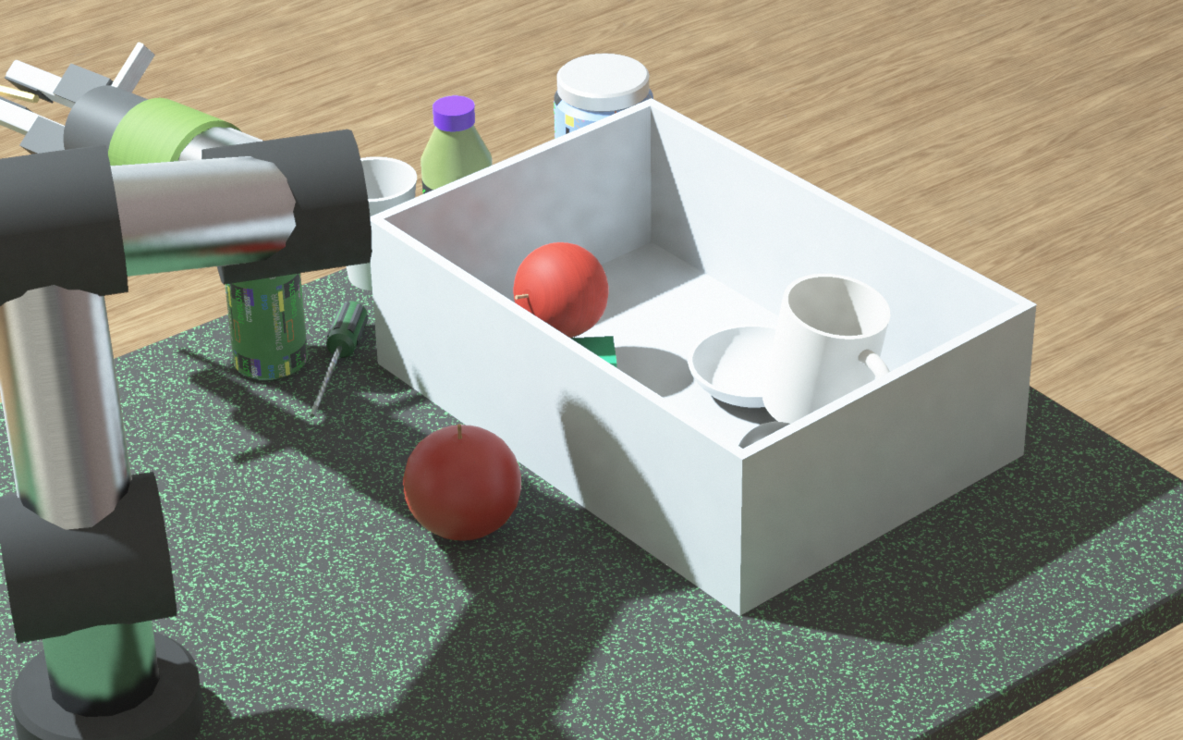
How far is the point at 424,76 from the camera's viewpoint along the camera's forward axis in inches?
162.25

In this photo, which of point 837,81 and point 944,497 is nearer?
point 944,497

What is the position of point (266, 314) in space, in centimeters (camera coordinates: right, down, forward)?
(-22.5, -3.9, 189.4)

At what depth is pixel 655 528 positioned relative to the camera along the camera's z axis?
1.74 meters

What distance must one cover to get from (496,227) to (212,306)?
5.548 feet

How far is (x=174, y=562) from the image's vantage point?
5.766ft

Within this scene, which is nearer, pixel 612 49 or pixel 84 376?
pixel 84 376

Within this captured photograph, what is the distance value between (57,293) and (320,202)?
20.2 centimetres

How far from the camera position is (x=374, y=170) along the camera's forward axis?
2029mm

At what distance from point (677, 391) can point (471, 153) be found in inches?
9.23

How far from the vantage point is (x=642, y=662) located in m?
1.67

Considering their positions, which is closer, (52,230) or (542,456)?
(52,230)

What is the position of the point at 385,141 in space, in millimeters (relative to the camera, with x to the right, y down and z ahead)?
(-298, -330, 3953)

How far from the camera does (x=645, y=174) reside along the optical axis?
203.6cm

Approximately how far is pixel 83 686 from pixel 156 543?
0.11 metres

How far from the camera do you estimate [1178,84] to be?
13.308 feet

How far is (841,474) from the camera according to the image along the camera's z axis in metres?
1.71
